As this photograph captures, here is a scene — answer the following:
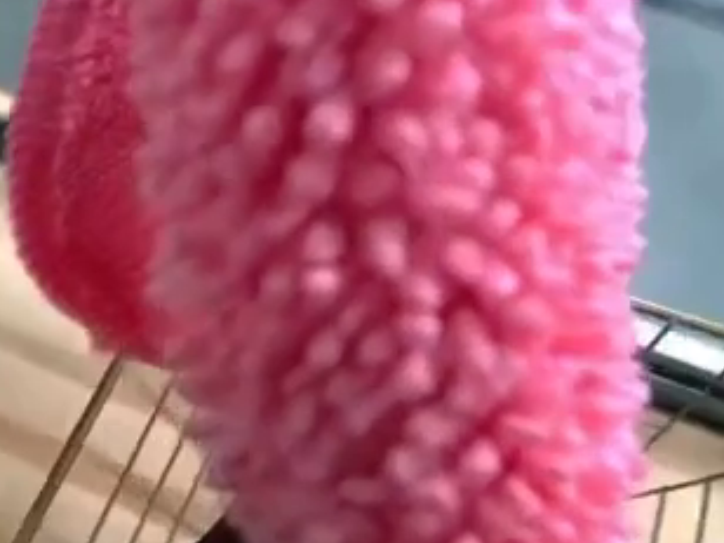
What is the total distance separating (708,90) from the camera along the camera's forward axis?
5.592ft

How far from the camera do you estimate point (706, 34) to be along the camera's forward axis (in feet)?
5.854

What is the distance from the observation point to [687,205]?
5.102ft

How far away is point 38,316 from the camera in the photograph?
382 mm

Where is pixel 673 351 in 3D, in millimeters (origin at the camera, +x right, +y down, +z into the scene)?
(151, 40, 388)

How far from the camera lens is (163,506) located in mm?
340

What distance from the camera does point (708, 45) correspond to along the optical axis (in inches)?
69.50

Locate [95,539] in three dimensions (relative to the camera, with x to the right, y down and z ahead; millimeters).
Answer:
(-121, 122, 330)

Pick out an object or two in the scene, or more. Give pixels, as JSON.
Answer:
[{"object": "fluffy pink microfiber towel", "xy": [391, 233]}]

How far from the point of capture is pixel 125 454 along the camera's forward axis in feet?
1.151

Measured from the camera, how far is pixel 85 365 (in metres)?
0.371
